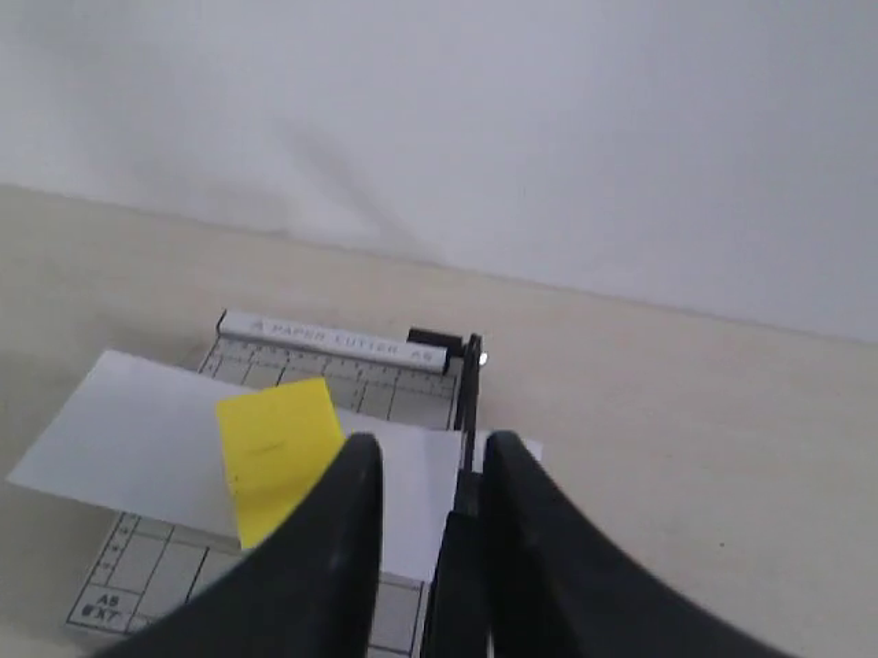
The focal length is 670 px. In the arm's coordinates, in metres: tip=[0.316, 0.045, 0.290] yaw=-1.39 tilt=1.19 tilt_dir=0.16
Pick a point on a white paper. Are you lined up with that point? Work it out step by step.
White paper: pixel (137, 439)
Spot straight below the gripper: below the image
Offset right in the image ~ -0.162 m
Offset up in the image ~ 0.183 m
Image right, in the arm's axes = (cos(yaw), sin(yaw)) = (cos(-1.39), sin(-1.39)) = (0.180, -0.984)
Image up, in the arm's axes = (-sin(yaw), cos(yaw)) = (0.984, 0.180)
Move = offset right * image right + offset up * image up = -0.162 * (0.180, -0.984) + 0.183 * (0.984, 0.180) = (0.151, 0.192) m
New position = tip + move = (0.316, 0.045) + (0.151, 0.192) = (0.467, 0.237) m
Distance to move = sqrt(0.151**2 + 0.192**2) = 0.244 m
Lined up (within 0.02 m)? 0.244 >= 0.02, so no
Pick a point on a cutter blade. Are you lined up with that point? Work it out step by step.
Cutter blade: pixel (471, 398)
Spot straight below the gripper: below the image
Offset right in the image ~ 0.043 m
Offset up in the image ~ 0.225 m
Image right, in the arm's axes = (cos(yaw), sin(yaw)) = (cos(-1.39), sin(-1.39)) = (0.180, -0.984)
Image up, in the arm's axes = (-sin(yaw), cos(yaw)) = (0.984, 0.180)
Move = offset right * image right + offset up * image up = 0.043 * (0.180, -0.984) + 0.225 * (0.984, 0.180) = (0.229, -0.002) m
New position = tip + move = (0.316, 0.045) + (0.229, -0.002) = (0.545, 0.043) m
Distance to move = sqrt(0.229**2 + (-0.002)**2) = 0.229 m
Lined up (within 0.02 m)? 0.229 >= 0.02, so no
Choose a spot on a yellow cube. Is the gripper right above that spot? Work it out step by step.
Yellow cube: pixel (279, 453)
Spot straight below the gripper: below the image
Offset right in the image ~ -0.065 m
Offset up in the image ~ 0.138 m
Image right, in the arm's axes = (cos(yaw), sin(yaw)) = (cos(-1.39), sin(-1.39)) = (0.180, -0.984)
Image up, in the arm's axes = (-sin(yaw), cos(yaw)) = (0.984, 0.180)
Move = offset right * image right + offset up * image up = -0.065 * (0.180, -0.984) + 0.138 * (0.984, 0.180) = (0.124, 0.089) m
New position = tip + move = (0.316, 0.045) + (0.124, 0.089) = (0.440, 0.134) m
Distance to move = sqrt(0.124**2 + 0.089**2) = 0.153 m
Lined up (within 0.02 m)? 0.153 >= 0.02, so no
